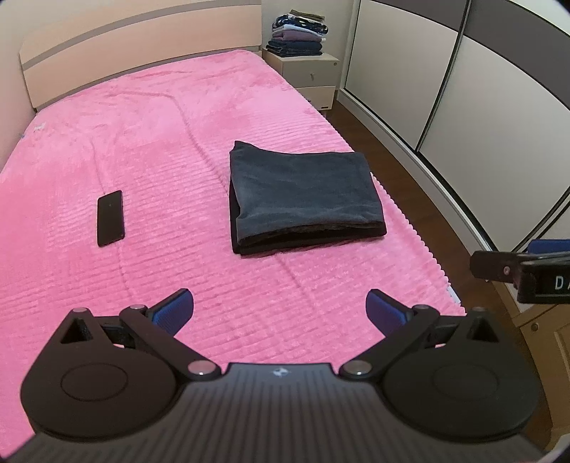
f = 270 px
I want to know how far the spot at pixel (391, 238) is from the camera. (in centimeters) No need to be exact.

57

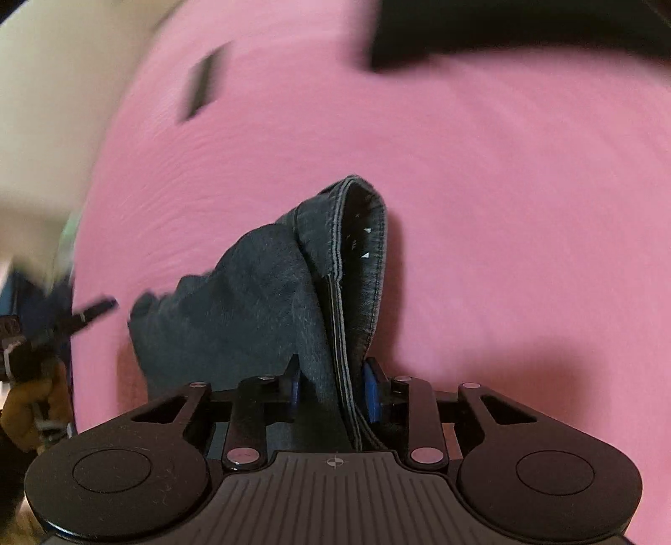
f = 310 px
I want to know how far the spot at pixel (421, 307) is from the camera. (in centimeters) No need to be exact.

18

